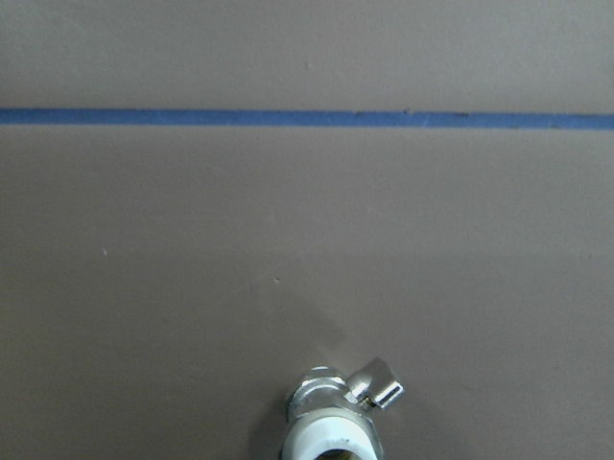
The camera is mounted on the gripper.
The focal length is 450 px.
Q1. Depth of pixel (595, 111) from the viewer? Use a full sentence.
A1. Pixel (595, 111) sits 0.273 metres from the camera.

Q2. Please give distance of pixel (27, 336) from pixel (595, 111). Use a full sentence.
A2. The vector from pixel (27, 336) to pixel (595, 111) has a length of 0.369 metres.

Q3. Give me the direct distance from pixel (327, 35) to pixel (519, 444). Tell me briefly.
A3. Straight-line distance, pixel (327, 35) to pixel (519, 444): 0.270 metres.

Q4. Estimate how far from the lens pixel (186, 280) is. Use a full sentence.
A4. The depth of pixel (186, 280) is 0.265 metres.

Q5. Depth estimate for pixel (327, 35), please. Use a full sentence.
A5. Pixel (327, 35) sits 0.274 metres from the camera.

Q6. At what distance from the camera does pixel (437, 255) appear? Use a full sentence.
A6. The distance from the camera to pixel (437, 255) is 0.267 metres.

